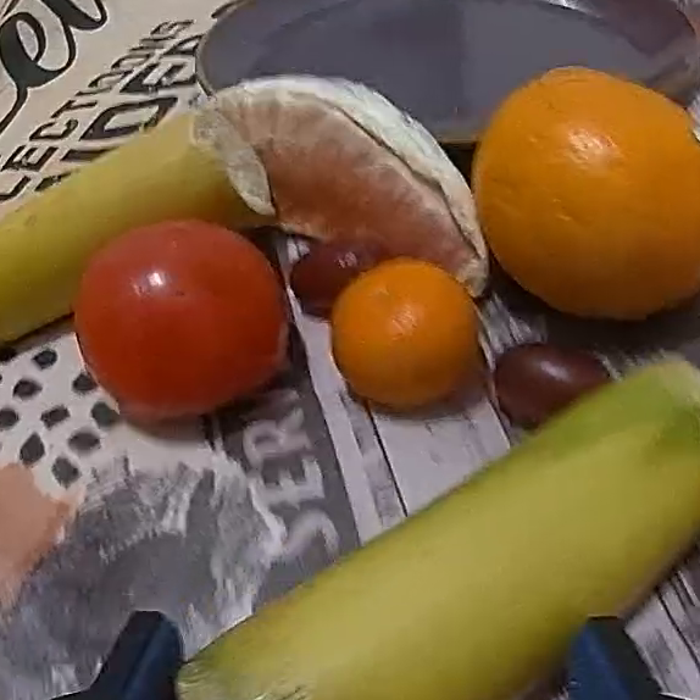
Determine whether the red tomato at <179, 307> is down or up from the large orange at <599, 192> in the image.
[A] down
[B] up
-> [A]
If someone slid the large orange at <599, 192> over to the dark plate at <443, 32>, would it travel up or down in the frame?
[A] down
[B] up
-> [B]
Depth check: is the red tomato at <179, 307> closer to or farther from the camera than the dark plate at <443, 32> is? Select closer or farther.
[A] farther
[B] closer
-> [B]
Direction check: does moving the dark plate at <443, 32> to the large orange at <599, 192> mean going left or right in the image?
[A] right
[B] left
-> [A]
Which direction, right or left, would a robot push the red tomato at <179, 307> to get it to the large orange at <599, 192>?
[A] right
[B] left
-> [A]
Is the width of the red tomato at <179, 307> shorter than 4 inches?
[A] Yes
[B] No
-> [A]
